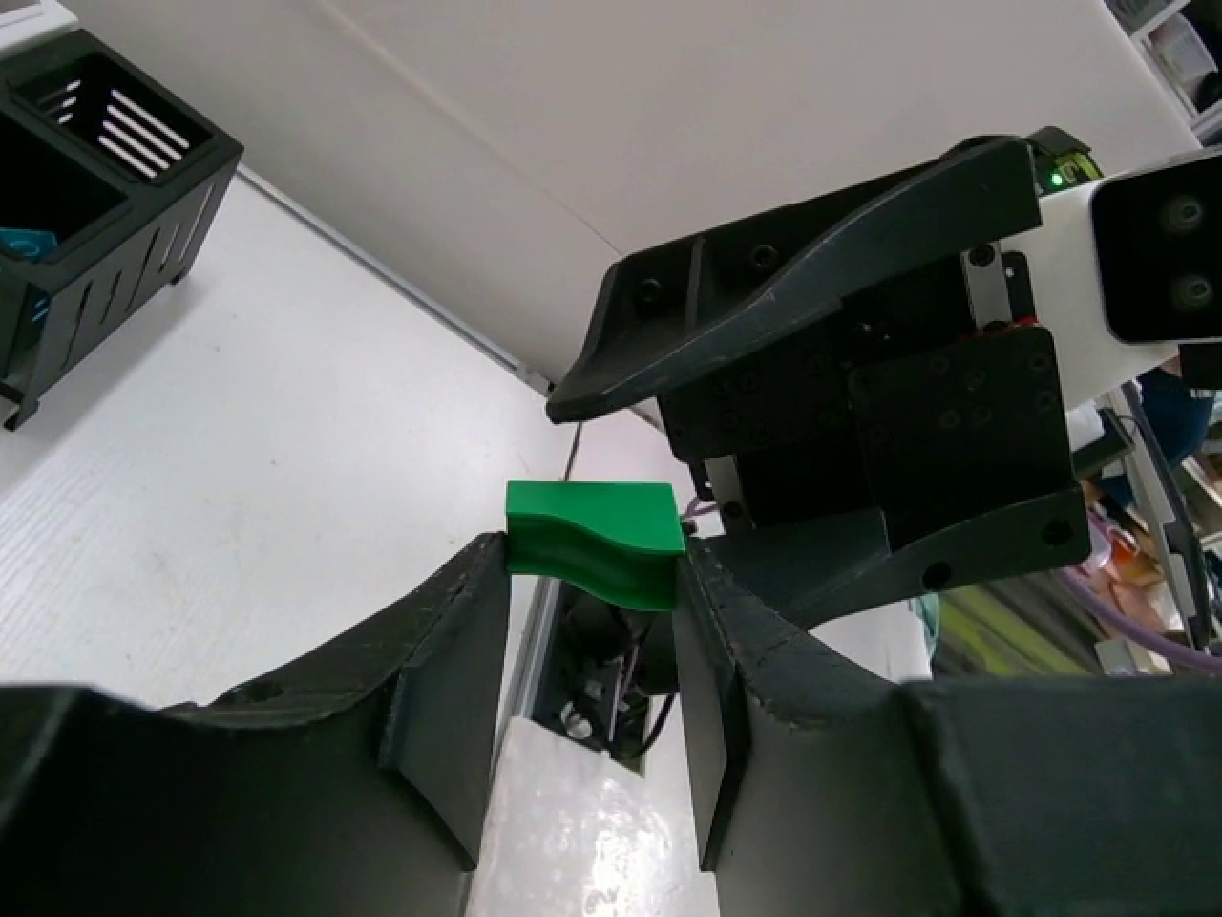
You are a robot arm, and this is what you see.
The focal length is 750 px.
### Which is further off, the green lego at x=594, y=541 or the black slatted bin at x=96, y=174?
That would be the black slatted bin.

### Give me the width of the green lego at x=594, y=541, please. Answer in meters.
It's about 0.022 m across.

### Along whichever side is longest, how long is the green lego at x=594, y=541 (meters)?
Estimated 0.033 m.

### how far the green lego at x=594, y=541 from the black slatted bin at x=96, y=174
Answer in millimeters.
I get 428 mm.

